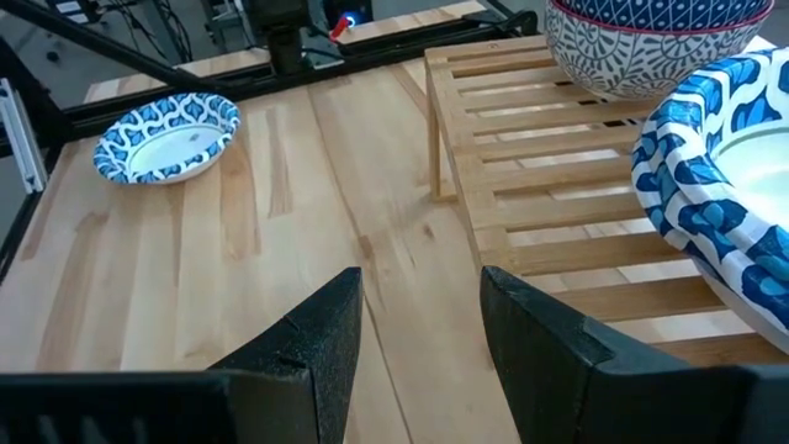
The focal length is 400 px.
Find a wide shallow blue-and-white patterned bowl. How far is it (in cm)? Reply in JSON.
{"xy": [168, 139], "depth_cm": 60.2}
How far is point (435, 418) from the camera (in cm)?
30.4
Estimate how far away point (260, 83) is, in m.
0.656
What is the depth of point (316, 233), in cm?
44.2
